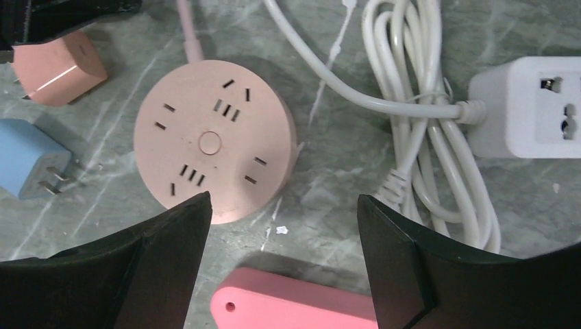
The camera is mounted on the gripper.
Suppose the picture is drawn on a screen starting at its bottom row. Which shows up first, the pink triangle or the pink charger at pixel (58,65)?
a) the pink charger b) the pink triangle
b) the pink triangle

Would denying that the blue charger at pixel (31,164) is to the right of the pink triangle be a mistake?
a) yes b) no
b) no

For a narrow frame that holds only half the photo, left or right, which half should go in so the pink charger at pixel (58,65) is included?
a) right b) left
b) left

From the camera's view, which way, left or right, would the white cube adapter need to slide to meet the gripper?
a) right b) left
b) left

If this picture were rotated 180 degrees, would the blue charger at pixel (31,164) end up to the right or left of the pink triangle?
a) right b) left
a) right

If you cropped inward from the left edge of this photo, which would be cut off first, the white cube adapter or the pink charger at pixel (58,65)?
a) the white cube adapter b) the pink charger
b) the pink charger

